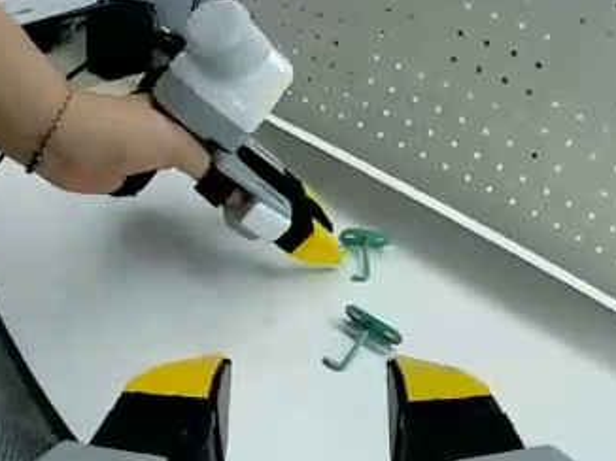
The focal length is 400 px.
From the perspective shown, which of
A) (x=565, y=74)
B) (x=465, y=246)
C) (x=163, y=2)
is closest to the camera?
(x=565, y=74)

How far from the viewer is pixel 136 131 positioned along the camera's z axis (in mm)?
209

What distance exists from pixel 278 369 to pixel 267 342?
0.83 inches

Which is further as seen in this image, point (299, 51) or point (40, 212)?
point (299, 51)

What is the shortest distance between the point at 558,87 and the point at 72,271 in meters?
0.416

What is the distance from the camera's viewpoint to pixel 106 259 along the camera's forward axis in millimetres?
281

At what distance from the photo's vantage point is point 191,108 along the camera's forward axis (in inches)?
8.39

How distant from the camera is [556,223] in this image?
0.328m

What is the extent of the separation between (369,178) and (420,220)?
0.078 meters

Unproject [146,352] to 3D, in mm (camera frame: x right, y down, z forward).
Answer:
(-100, 80, 231)

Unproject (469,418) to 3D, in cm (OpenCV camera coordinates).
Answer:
(3.6, 4.4, 7.8)

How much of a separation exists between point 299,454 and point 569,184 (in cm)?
30.7

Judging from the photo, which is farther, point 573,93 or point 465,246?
point 465,246

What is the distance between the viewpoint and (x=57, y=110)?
0.592ft

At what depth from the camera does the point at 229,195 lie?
25.3 cm

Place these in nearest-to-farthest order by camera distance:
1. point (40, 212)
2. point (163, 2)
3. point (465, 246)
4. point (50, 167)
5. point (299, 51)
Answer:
point (50, 167), point (40, 212), point (465, 246), point (299, 51), point (163, 2)

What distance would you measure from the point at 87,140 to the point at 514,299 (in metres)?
0.348

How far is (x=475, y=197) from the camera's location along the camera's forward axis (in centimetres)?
37.2

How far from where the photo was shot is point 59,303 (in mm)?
240

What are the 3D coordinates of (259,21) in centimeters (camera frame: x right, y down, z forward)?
(-5.9, -25.3, 43.8)

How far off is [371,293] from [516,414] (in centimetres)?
14.6

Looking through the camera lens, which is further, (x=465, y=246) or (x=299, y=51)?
(x=299, y=51)

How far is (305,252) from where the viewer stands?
289 mm
